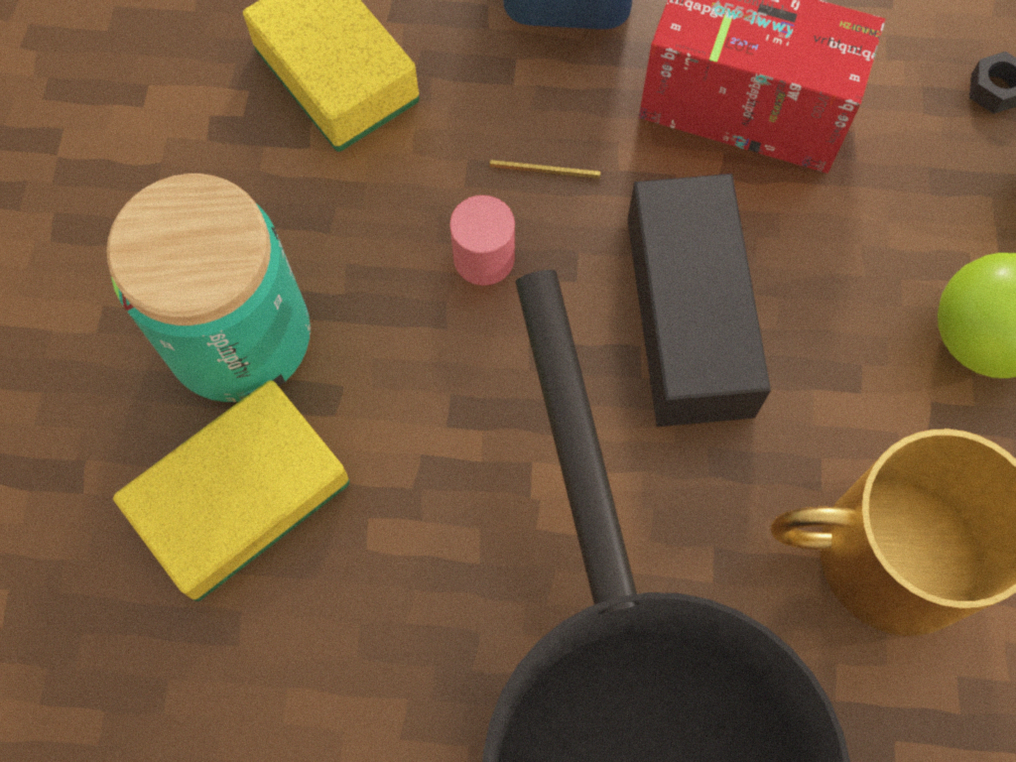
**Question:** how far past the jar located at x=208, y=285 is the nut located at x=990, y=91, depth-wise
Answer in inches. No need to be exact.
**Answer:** 6 inches

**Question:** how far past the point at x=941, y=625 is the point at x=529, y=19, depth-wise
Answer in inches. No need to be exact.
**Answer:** 6 inches

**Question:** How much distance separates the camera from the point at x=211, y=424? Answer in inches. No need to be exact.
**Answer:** 27 inches

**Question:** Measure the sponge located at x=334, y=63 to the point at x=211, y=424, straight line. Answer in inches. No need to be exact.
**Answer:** 9 inches

